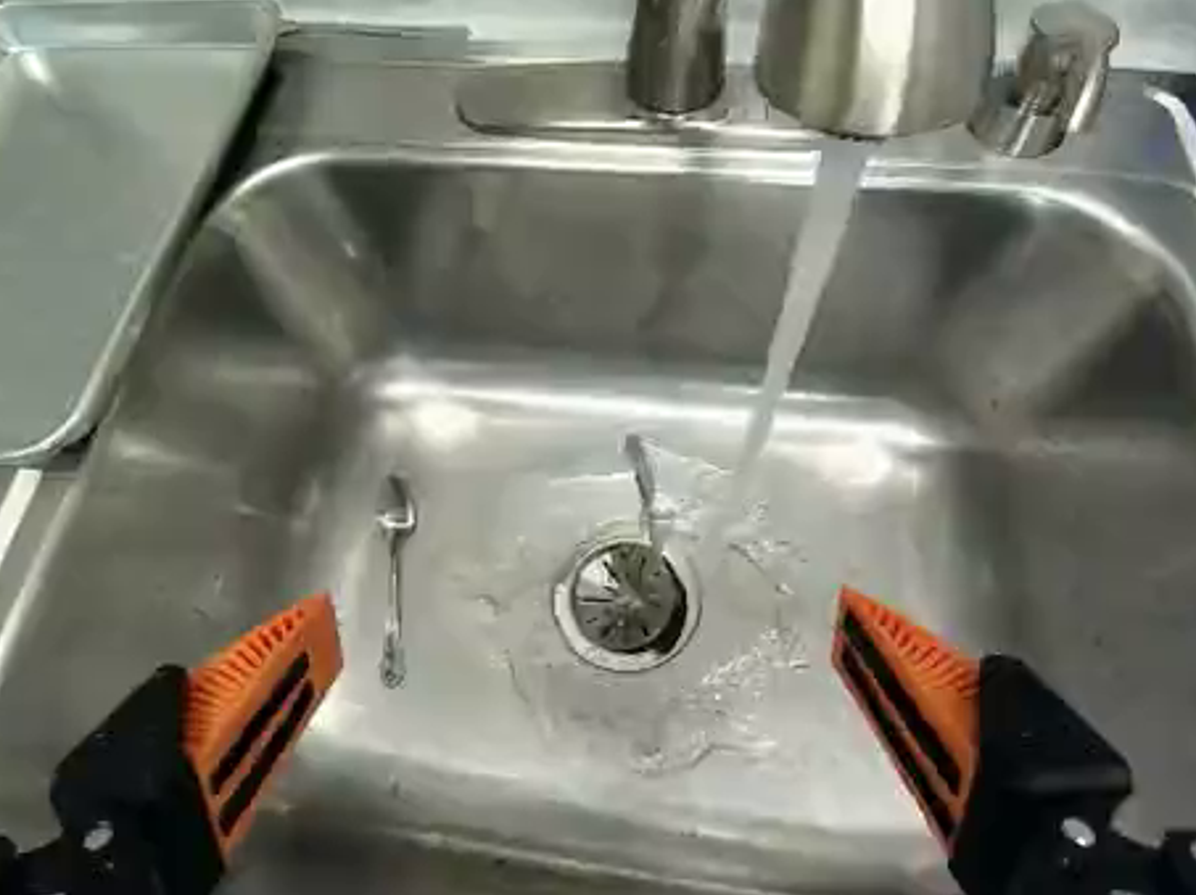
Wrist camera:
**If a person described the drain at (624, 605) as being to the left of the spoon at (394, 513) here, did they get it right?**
no

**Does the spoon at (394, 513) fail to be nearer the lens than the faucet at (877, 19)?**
yes

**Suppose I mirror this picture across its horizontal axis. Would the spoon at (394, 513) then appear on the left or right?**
left

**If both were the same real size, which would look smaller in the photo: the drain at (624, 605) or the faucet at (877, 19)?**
the drain

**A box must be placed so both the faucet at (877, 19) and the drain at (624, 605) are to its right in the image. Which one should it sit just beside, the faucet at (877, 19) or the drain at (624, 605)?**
the drain

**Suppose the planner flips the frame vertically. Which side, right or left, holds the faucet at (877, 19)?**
right

